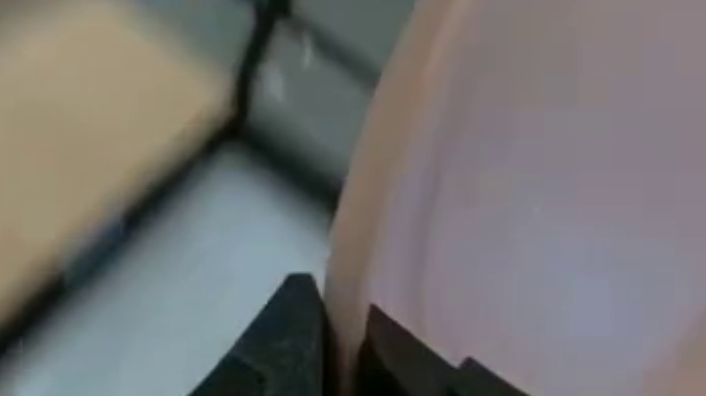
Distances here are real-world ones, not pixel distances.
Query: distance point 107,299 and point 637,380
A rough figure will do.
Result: About 202 millimetres.
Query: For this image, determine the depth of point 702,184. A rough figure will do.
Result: About 166 millimetres.
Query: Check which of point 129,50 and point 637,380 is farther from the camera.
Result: Point 129,50.
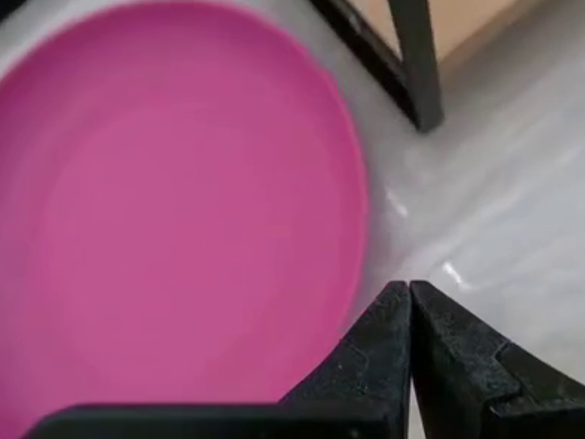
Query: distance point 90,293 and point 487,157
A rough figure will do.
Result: About 192 millimetres.
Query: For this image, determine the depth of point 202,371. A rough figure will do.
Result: About 216 millimetres.
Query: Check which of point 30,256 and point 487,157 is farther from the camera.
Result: Point 30,256.
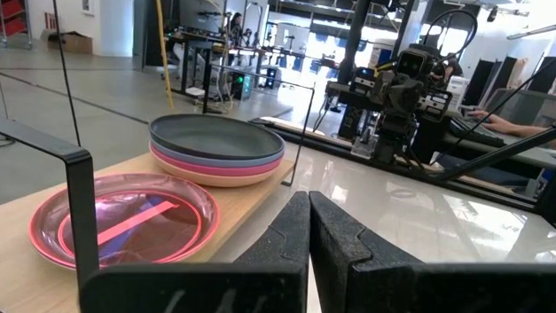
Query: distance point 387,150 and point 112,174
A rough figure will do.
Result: About 604 millimetres.
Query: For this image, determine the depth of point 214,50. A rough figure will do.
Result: About 4116 millimetres.
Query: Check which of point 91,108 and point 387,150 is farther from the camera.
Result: Point 91,108.
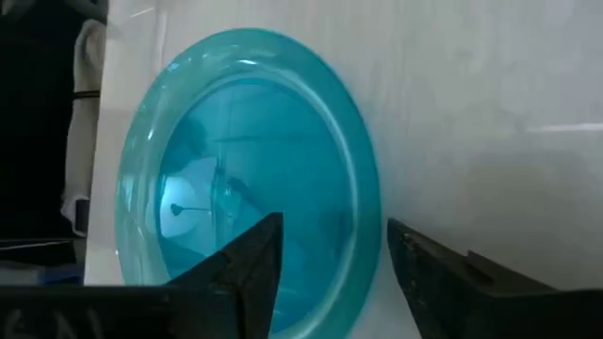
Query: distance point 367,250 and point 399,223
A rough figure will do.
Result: About 15 millimetres.
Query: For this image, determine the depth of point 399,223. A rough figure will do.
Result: About 96 millimetres.
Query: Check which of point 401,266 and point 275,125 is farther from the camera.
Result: Point 275,125.
